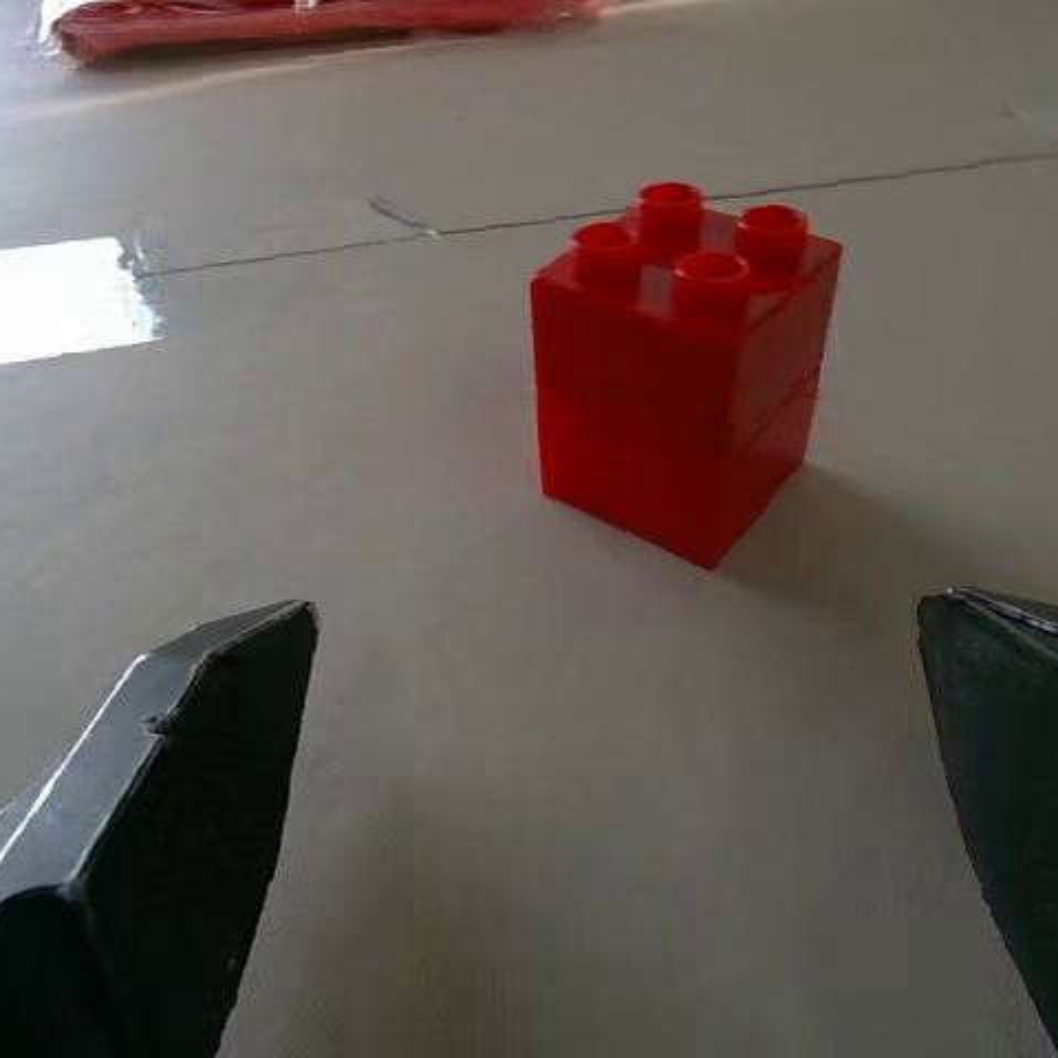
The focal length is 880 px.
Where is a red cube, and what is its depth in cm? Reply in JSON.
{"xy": [684, 371], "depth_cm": 11.8}
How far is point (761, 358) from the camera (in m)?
0.12
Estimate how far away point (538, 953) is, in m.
0.09
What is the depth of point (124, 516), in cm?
14.8
